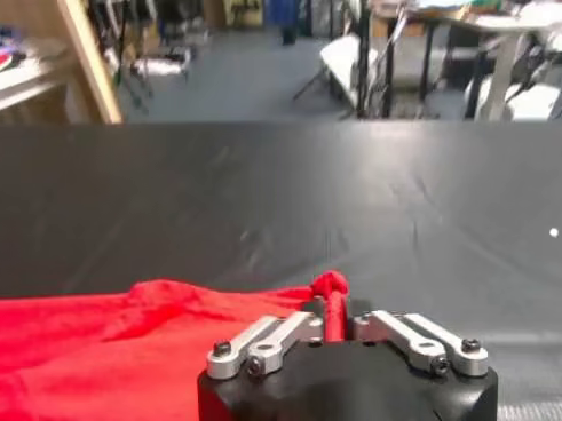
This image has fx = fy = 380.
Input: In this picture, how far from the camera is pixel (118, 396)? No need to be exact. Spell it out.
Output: twenty-three centimetres
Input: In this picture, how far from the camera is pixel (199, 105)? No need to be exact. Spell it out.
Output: three hundred twenty-nine centimetres
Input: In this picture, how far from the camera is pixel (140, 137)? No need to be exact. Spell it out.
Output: fifty centimetres
